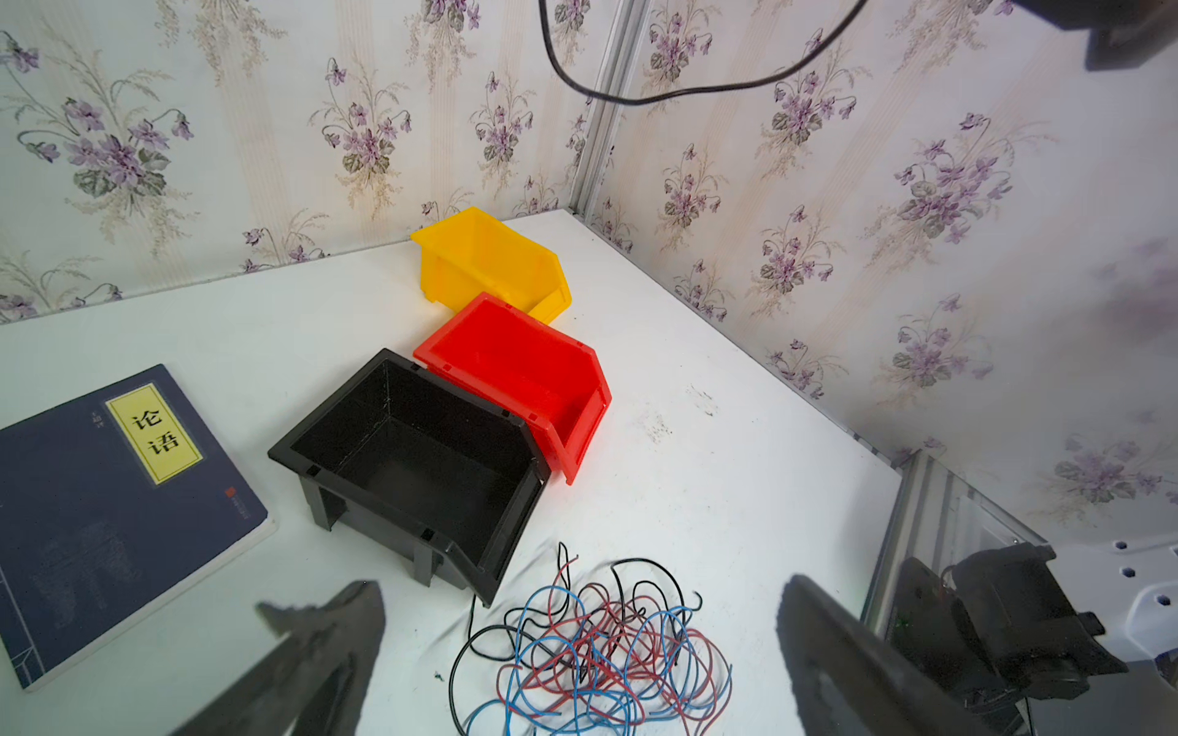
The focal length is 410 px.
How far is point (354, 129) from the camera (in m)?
0.495
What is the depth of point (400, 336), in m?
0.483
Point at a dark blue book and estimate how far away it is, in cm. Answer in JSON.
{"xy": [129, 502], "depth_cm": 29.4}
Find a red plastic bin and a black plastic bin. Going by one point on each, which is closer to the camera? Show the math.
Red plastic bin: at (500, 354), depth: about 48.1 cm
Black plastic bin: at (415, 463), depth: about 38.3 cm
Depths: 38.3 < 48.1
Answer: black plastic bin
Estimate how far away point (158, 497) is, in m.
0.301
